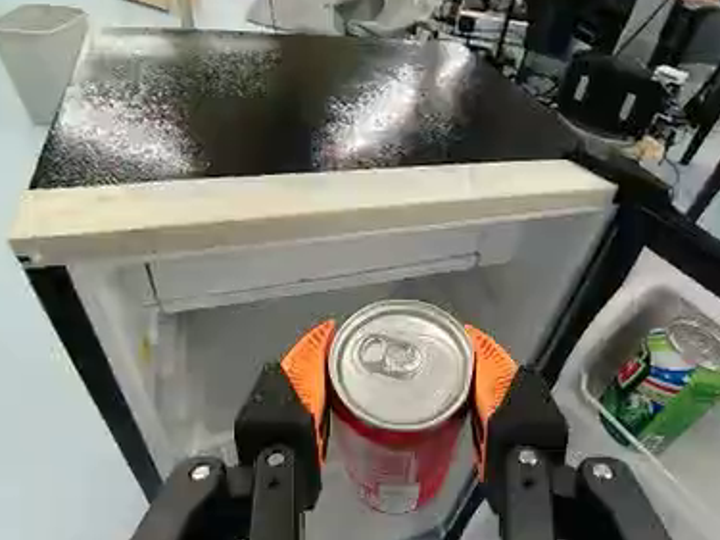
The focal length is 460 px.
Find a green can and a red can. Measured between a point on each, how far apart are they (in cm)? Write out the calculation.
Green can: pixel (680, 371), depth ≈ 33.9 cm
Red can: pixel (398, 356), depth ≈ 15.8 cm
Gap across the image ≈ 21.1 cm
Depth gap = 33.9 - 15.8 = 18.1 cm
Straight-line distance = √(gap across the image² + depth gap²) = √(21.1² + 18.1²) = 27.8 cm
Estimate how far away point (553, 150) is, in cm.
43.3
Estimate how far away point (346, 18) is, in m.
3.199
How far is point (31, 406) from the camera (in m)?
0.978
